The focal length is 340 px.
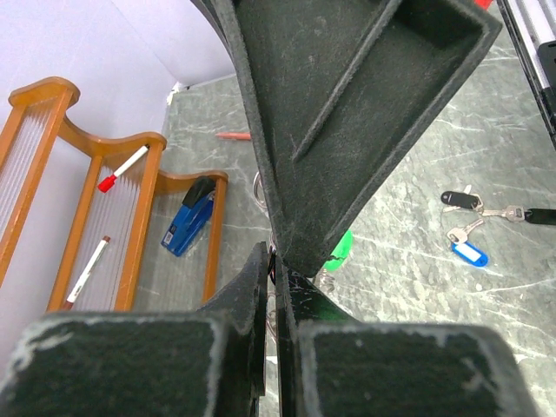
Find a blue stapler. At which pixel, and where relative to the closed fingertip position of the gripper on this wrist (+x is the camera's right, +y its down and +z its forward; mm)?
[189,221], offset (-159, 1, 467)

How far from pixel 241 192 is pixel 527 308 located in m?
0.47

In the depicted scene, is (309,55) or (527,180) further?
(527,180)

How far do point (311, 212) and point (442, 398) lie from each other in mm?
77

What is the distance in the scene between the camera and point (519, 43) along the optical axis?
0.56 meters

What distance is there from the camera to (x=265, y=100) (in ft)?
0.31

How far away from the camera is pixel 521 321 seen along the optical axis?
40.9cm

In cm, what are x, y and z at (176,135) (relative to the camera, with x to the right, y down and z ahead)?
(-22.9, -17.0, 77.4)

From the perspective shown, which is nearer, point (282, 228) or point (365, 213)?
point (282, 228)

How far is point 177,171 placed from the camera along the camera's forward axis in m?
0.72

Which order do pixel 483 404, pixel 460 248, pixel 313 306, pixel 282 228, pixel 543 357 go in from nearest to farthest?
pixel 483 404
pixel 313 306
pixel 282 228
pixel 543 357
pixel 460 248

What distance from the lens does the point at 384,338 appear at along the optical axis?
1.29 inches

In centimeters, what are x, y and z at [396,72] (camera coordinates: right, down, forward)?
(3.2, -3.7, 9.1)

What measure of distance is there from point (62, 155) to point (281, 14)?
0.57m

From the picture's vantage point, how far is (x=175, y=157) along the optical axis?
0.75m

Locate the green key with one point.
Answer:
[341, 248]

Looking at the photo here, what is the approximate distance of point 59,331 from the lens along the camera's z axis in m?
0.03

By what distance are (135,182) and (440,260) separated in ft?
1.52

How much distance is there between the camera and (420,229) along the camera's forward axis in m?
0.50
